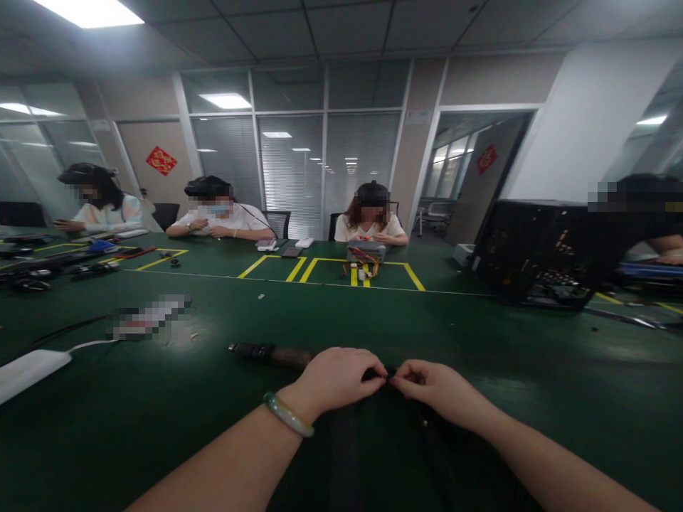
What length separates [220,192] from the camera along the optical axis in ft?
3.773

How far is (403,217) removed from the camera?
281.7 cm

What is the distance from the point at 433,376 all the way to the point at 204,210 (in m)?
1.271

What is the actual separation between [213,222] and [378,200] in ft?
3.084

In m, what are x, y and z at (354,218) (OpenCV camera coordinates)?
(0.072, -0.295, 1.315)

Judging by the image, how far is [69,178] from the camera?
1.125 m

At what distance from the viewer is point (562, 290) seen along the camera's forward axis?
0.668 metres

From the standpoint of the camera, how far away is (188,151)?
2856 mm

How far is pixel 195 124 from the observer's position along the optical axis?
2.598 metres

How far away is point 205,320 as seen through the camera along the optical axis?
50.0 cm

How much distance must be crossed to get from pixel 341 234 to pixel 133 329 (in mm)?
1163

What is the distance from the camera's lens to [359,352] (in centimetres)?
34.6

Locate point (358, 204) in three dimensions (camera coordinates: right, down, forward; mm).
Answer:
(91, -384, 1238)

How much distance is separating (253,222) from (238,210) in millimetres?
145

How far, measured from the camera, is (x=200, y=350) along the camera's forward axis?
39.8cm

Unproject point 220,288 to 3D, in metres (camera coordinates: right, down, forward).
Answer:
(-0.373, 0.134, 0.642)

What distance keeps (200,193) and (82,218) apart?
1286 mm
